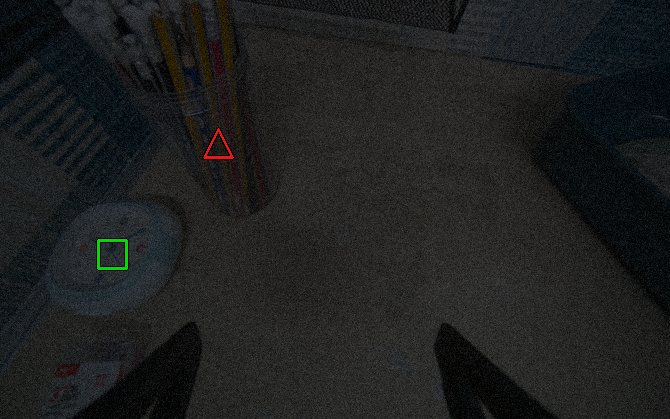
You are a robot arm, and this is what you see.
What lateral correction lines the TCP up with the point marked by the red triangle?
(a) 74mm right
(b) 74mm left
(b)

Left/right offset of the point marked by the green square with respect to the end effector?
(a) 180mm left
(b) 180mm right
(a)

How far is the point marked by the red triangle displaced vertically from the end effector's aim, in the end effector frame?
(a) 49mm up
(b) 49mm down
(a)

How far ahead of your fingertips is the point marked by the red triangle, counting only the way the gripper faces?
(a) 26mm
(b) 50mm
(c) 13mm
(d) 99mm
(d)

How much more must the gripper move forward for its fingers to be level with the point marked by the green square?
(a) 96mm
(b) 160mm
(a)

